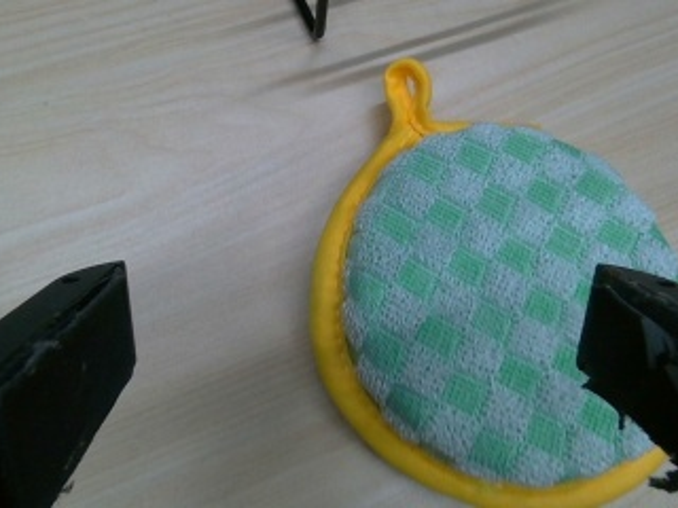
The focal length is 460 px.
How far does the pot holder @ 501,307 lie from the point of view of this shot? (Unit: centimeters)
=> About 13 cm.
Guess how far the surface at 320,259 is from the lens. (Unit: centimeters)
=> About 14 cm.
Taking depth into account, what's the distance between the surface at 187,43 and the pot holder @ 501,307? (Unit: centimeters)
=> About 15 cm.
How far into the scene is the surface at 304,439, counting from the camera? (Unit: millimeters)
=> About 141 mm.
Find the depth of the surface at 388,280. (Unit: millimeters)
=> About 128 mm.
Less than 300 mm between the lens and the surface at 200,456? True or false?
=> True.
